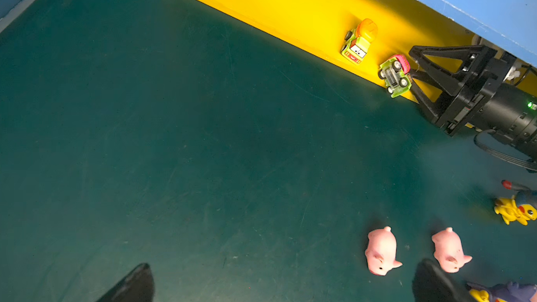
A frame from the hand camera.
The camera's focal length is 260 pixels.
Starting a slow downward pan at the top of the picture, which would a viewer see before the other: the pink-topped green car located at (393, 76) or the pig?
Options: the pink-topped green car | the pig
the pink-topped green car
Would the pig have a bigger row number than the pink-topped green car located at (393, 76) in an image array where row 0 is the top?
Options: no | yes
yes
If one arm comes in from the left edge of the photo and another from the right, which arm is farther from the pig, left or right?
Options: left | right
left
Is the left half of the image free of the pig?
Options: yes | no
yes
